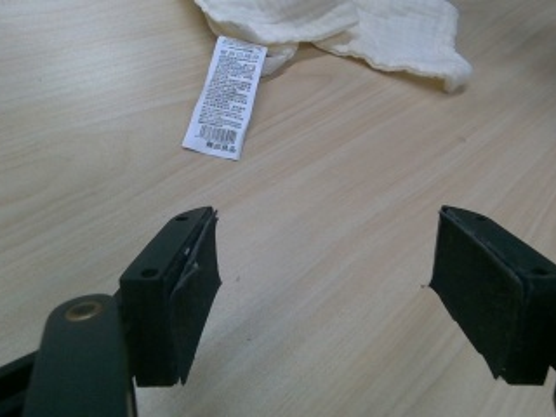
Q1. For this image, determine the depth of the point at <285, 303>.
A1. 15.6cm

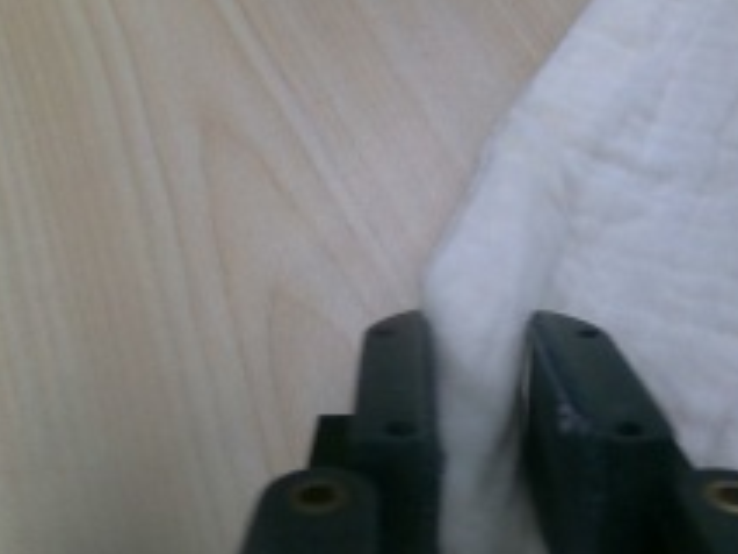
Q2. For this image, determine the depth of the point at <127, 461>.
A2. 11.7cm

